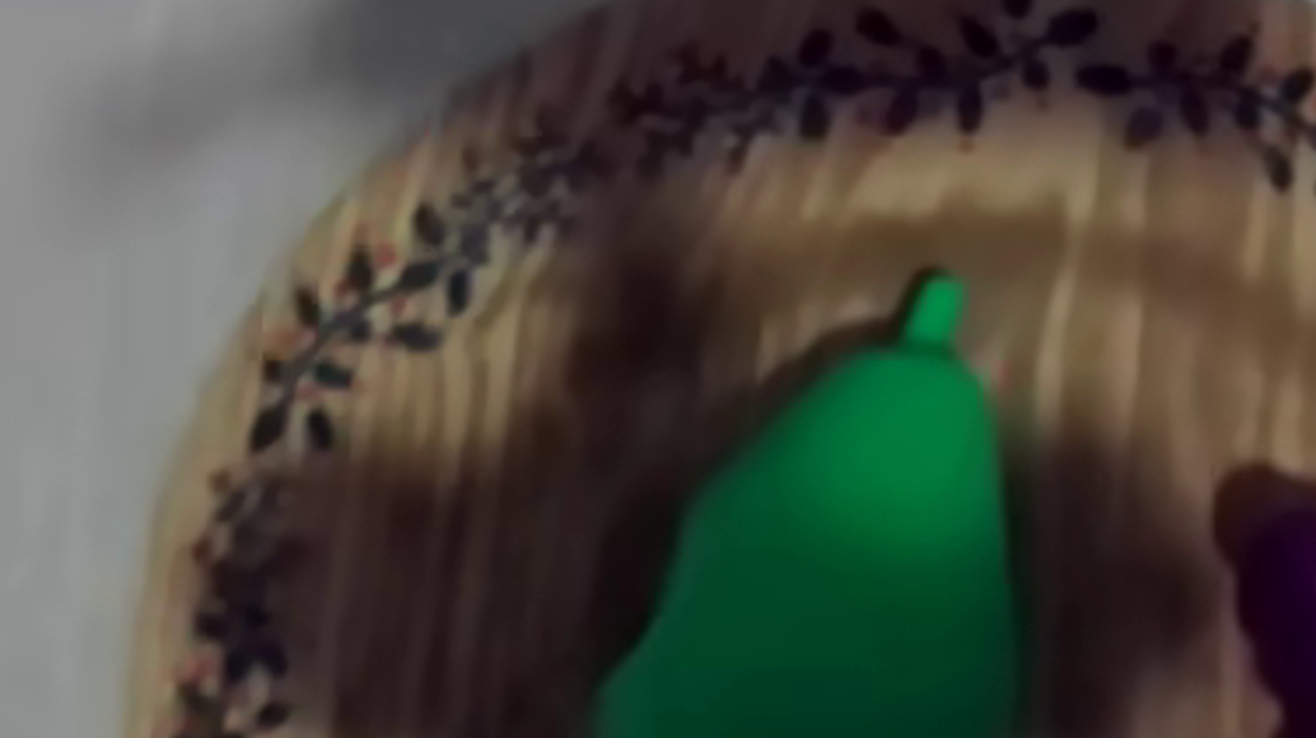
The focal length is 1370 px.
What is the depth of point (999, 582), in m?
0.189
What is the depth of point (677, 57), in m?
0.205
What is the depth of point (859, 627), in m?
0.179
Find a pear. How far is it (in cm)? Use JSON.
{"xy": [810, 694], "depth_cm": 17.9}
